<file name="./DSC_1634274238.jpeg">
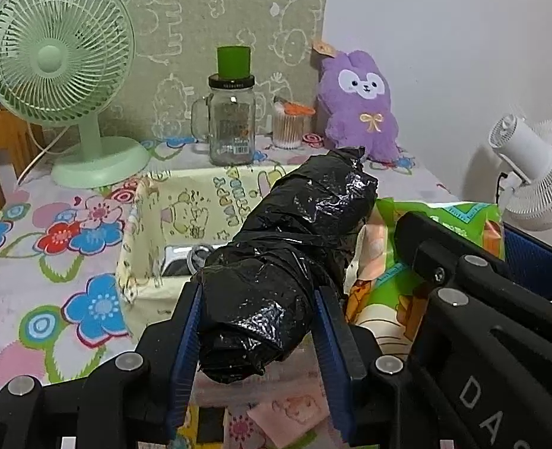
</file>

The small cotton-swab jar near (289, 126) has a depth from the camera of 25 inches.
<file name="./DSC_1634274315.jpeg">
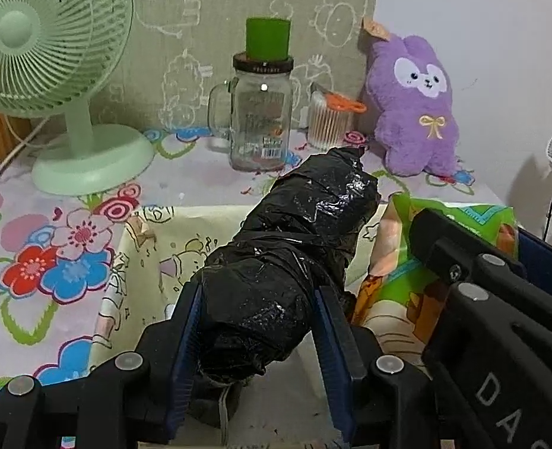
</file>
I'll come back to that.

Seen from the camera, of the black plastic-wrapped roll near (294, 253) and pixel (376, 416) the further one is the black plastic-wrapped roll near (294, 253).
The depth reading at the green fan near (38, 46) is 10 inches.
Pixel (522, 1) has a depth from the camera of 18 inches.
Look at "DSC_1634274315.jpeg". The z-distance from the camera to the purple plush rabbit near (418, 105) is 18 inches.
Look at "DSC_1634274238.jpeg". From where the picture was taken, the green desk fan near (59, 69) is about 14 inches away.
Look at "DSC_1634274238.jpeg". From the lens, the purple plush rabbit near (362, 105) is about 23 inches away.
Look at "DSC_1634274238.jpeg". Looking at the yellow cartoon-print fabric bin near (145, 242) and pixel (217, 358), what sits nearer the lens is pixel (217, 358).
